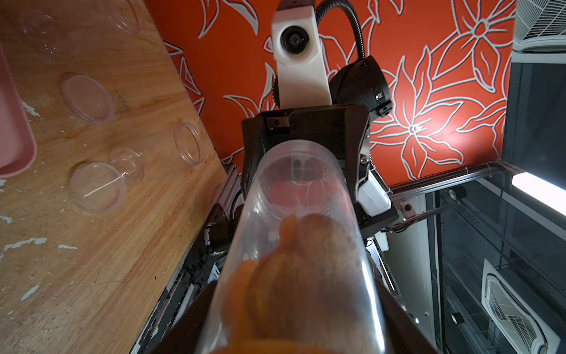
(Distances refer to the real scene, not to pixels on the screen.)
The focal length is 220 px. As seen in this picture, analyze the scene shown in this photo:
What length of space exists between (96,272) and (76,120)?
19.3 cm

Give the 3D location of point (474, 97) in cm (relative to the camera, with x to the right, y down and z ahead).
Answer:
(61.4, -23.8, 66.1)

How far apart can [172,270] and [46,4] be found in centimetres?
41.3

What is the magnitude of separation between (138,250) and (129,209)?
6.0cm

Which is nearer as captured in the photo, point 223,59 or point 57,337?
point 57,337

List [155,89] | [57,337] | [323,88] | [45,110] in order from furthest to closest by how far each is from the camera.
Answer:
[155,89] → [45,110] → [57,337] → [323,88]

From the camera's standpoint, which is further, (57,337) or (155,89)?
(155,89)

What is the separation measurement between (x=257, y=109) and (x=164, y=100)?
286mm

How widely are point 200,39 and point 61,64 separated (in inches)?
15.88

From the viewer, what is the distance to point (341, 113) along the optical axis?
0.19 metres

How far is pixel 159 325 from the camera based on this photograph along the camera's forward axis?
0.35 metres

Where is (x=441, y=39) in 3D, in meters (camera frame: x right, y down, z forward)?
(0.458, -0.372, 0.592)

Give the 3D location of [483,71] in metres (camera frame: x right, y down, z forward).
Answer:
(0.611, -0.300, 0.625)

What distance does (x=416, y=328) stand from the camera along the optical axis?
0.220ft

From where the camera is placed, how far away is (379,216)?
47.8 centimetres

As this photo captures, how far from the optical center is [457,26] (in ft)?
1.89

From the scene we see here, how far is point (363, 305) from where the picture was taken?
103mm

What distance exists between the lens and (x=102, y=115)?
342 millimetres

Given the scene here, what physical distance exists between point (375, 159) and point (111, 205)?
746 millimetres

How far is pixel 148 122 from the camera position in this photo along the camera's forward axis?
1.440ft

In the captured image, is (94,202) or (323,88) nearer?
(323,88)

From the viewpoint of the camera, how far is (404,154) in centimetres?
76.1

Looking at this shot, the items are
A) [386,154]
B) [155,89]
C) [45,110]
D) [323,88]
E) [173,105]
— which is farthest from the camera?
[386,154]
